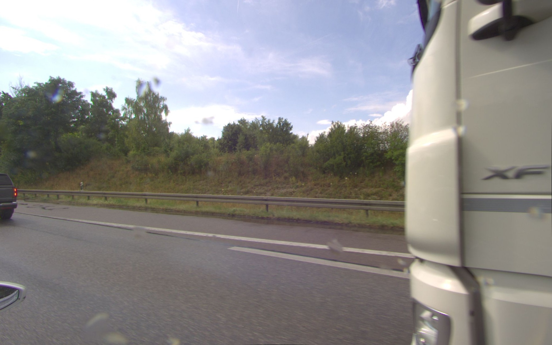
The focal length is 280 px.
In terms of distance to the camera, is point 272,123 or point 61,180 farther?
point 272,123

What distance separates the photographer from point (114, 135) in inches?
1626

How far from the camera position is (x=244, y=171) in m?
21.9

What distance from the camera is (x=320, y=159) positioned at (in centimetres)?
1834

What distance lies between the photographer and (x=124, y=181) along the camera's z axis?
27150 millimetres

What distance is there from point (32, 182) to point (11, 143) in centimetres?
952

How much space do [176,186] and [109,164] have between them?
12.6m

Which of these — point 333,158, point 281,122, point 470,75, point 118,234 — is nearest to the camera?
point 470,75

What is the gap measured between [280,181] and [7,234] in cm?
1407

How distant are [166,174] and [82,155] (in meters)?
13.4

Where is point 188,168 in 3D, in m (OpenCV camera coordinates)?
(-7.77, -0.81, 24.90)

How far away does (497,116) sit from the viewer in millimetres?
1198

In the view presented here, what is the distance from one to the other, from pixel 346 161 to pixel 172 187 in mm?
14152

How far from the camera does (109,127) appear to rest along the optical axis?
41.5 m

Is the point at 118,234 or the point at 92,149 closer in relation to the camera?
the point at 118,234

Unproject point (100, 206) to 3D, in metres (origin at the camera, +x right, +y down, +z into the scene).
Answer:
(-10.42, 1.63, 16.75)

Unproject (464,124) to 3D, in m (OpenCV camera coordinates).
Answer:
(0.72, -0.20, 1.09)

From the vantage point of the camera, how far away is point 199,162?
24.6m

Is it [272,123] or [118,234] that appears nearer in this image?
[118,234]

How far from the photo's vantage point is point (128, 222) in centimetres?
993

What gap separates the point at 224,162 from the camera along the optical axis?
958 inches

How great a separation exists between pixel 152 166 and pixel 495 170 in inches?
1169

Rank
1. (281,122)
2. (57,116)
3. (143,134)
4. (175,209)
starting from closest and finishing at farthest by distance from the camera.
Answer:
(175,209), (57,116), (281,122), (143,134)
